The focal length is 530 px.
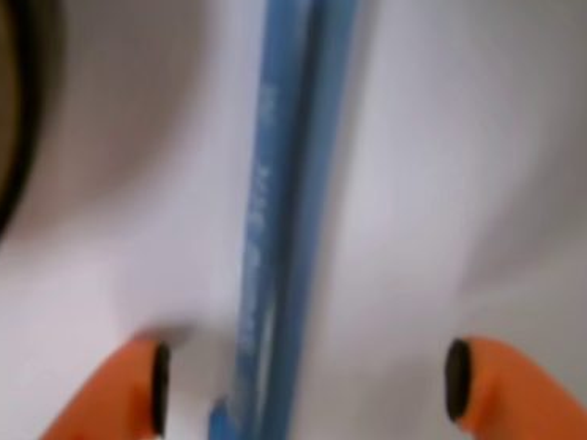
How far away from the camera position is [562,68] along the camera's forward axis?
64 mm

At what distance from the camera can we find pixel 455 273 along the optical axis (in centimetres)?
7.2

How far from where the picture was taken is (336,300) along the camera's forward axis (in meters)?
0.07

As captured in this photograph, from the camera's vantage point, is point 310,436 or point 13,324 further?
point 310,436

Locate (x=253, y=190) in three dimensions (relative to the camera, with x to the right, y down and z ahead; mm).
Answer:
(-5, -3, 60)

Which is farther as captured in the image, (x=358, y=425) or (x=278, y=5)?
(x=358, y=425)

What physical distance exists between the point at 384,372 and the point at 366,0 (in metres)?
0.05

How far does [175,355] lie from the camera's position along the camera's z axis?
0.221ft

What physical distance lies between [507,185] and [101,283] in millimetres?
50

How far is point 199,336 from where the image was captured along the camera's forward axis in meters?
0.07

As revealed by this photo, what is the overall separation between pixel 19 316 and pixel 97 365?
1.2cm

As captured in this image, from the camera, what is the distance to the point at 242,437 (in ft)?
0.24

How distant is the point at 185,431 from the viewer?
0.07 m

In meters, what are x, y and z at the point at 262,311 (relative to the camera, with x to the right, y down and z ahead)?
(-0.004, 0.011, 0.065)

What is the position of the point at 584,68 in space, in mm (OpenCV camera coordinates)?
(32, -17, 65)

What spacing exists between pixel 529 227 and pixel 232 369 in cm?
4.2

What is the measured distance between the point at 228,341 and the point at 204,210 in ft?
0.06

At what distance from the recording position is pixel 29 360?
0.06 meters

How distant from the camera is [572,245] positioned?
2.99 inches

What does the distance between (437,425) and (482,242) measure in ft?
0.10
